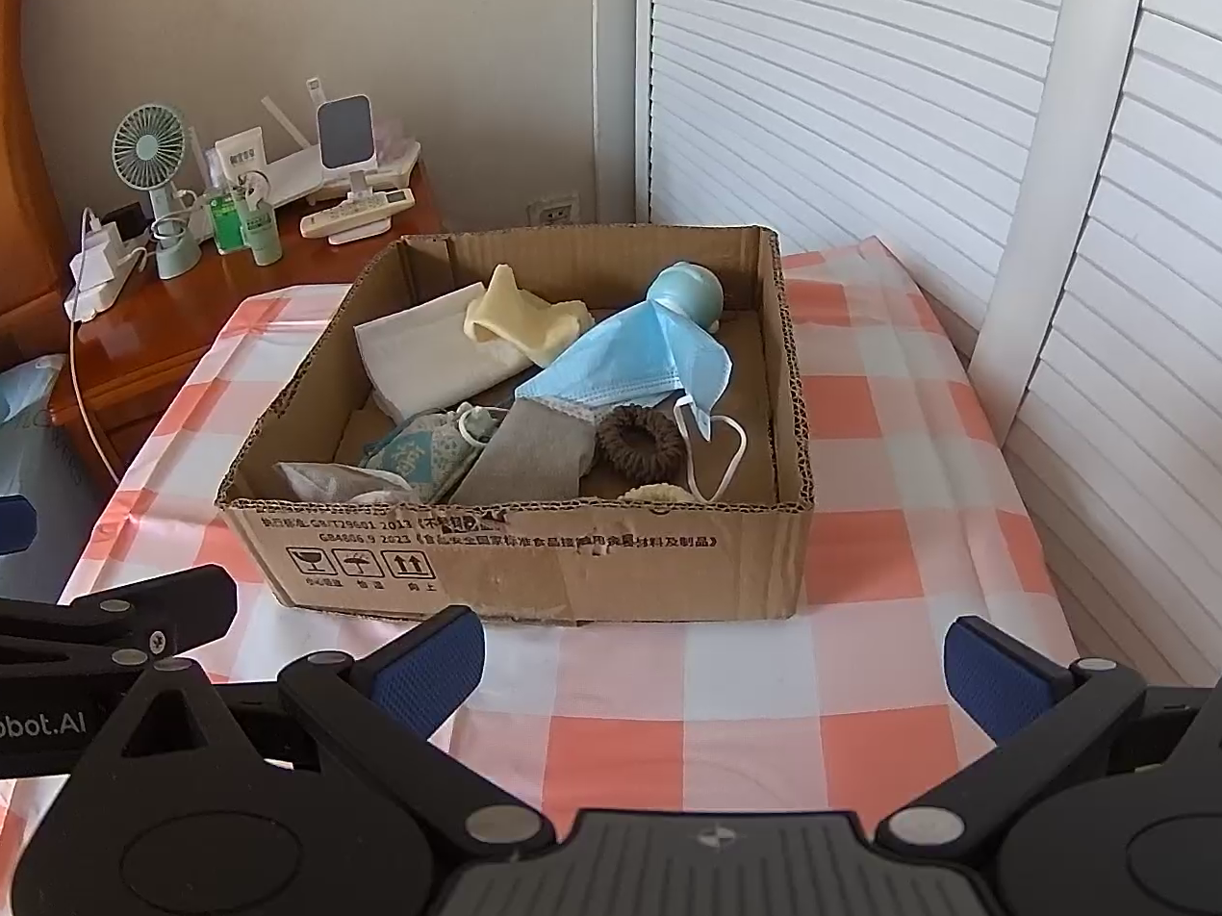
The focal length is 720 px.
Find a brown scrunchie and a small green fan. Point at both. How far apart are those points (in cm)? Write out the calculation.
Brown scrunchie: at (642, 445), depth ≈ 35.8 cm
Small green fan: at (150, 140), depth ≈ 57.1 cm
Difference across the image ≈ 71.1 cm
Depth difference = 57.1 - 35.8 = 21.3 cm
Straight-line distance = √(difference across the image² + depth difference²) = √(71.1² + 21.3²) = 74.2 cm
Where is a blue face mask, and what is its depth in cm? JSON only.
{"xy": [647, 353], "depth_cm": 39.1}
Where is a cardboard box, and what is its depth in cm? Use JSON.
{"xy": [598, 557], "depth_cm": 27.7}
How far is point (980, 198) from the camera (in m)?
0.470
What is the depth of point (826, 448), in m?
0.401
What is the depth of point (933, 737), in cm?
27.4
